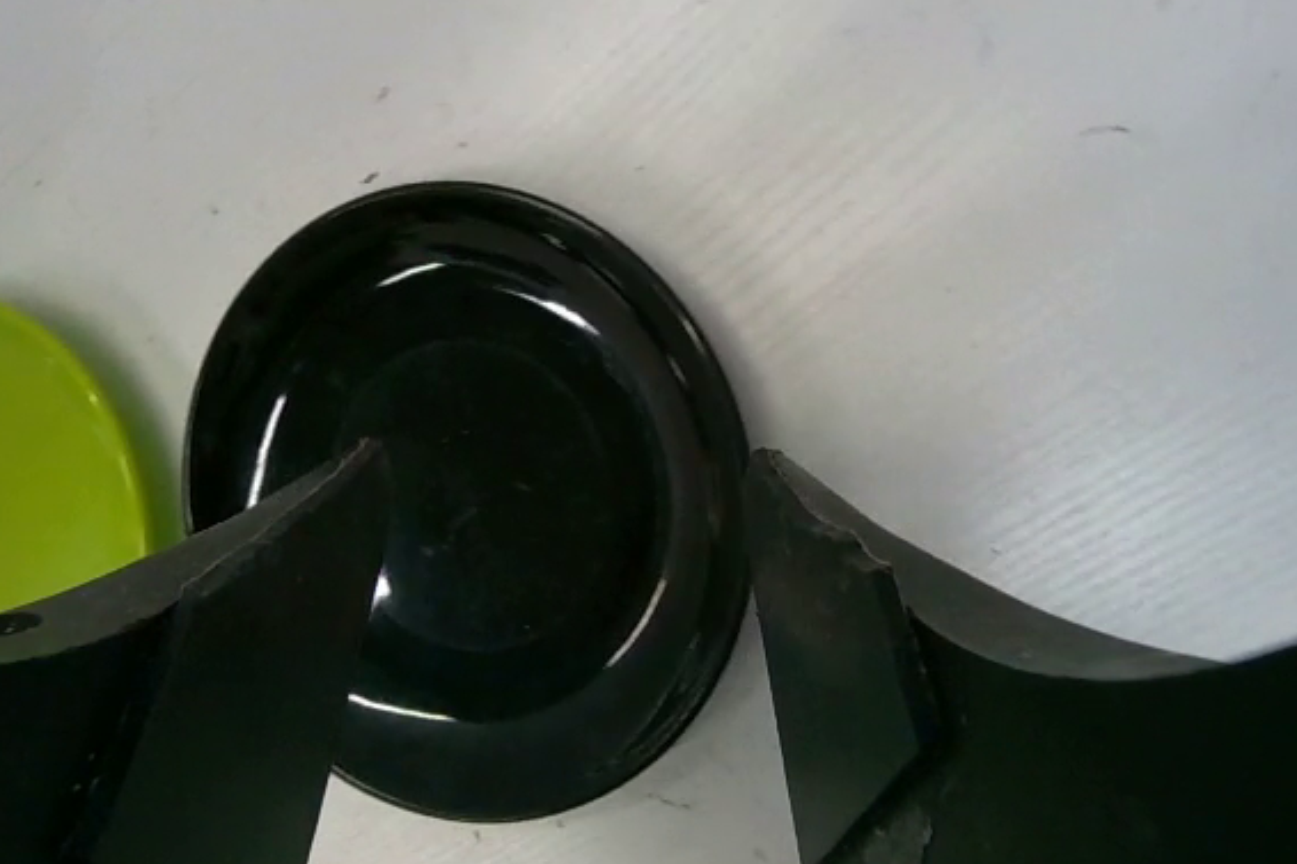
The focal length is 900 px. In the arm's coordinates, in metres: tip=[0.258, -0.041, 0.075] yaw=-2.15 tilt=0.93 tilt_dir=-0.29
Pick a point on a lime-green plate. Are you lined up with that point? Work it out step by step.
Lime-green plate: pixel (3, 477)
Where the gripper would land if lowered vertically: (658, 444)
Gap right in the picture ≈ -0.208 m
Gap up in the picture ≈ -0.019 m
Picture right, in the arm's axes = (cos(yaw), sin(yaw)) = (cos(-2.15), sin(-2.15)) = (-0.547, -0.837)
Picture up, in the arm's axes = (-sin(yaw), cos(yaw)) = (0.837, -0.547)
Move = gap right × picture right + gap up × picture up = -0.208 × (-0.547, -0.837) + (-0.019) × (0.837, -0.547) = (0.098, 0.184) m
New position = tip + move = (0.258, -0.041) + (0.098, 0.184) = (0.356, 0.143) m
Length of the move = √(0.098² + 0.184²) = 0.208 m
Lined up (within 0.02 m)? 0.208 ≥ 0.02, so no
